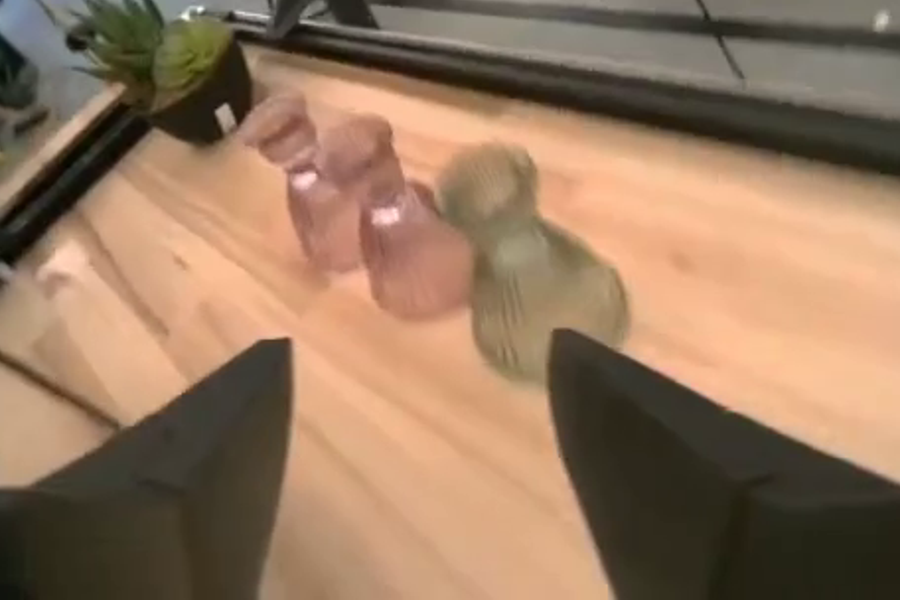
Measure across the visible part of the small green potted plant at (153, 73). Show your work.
Actual size ≈ 8.0 cm
Edge pixels: (136, 108), (180, 20)
Size in pixels = √((180 - 136)² + (108 - 20)²) = 98 px
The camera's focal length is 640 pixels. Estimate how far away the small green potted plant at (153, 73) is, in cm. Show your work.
Depth = focal length × actual size / size in pixels = 640 × 8.0 / 98 = 52.2 cm
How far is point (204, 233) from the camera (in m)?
0.47
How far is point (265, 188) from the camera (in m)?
0.47
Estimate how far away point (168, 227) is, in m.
0.49
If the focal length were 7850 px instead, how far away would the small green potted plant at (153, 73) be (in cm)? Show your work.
Depth = focal length × actual size / size in pixels = 7850 × 8.0 / 98 = 640.8 cm
